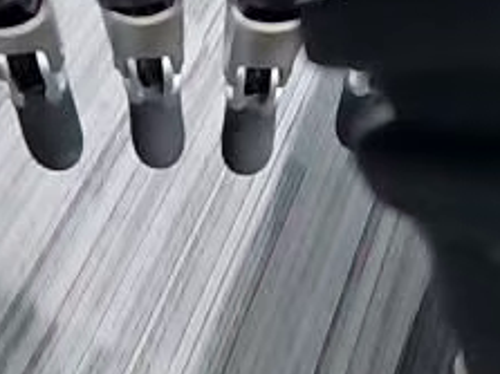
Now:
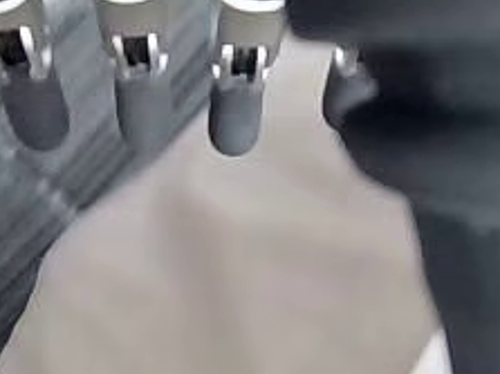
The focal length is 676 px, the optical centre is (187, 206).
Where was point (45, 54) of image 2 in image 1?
moved
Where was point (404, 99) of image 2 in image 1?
on the gripper
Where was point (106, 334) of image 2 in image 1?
out of view
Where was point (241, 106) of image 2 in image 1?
moved
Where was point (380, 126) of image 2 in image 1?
on the gripper
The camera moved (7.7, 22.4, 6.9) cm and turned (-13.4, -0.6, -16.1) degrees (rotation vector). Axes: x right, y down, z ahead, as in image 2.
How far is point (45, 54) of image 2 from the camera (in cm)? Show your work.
In image 1: it moved, so can't triangulate
Depth by eye: about 14.1 cm
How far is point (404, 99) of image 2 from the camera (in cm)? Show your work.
In image 1: it moves with the camera, so can't triangulate
Depth by eye: about 6.1 cm
